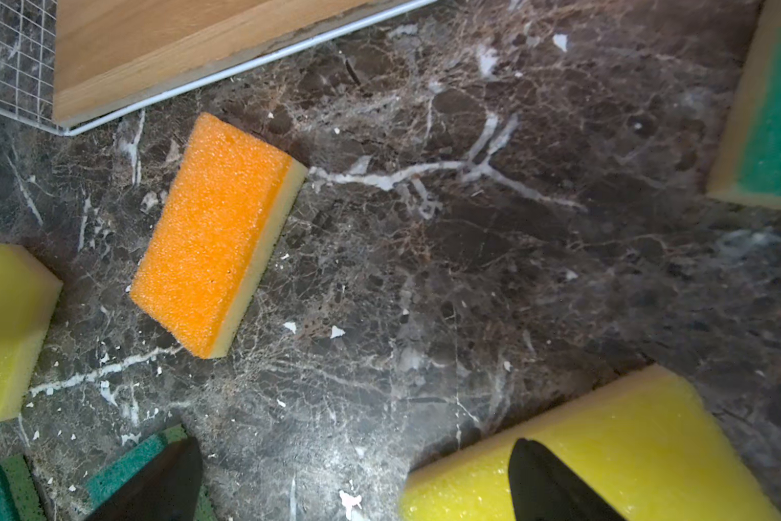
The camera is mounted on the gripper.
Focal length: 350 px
(1) Taking the straddled orange sponge at (x=239, y=180) as zero, is the gripper's sideways error toward the camera's left or right?
Solution: right
(2) Would a right-to-left scan of this photo reach the straddled orange sponge at (x=239, y=180) before the yellow sponge at (x=17, y=289)?
Solution: yes
(3) If a banner gradually covered the image from the top down, which of the yellow sponge at (x=17, y=289) or the straddled orange sponge at (x=239, y=180) would be hidden first?
Solution: the straddled orange sponge
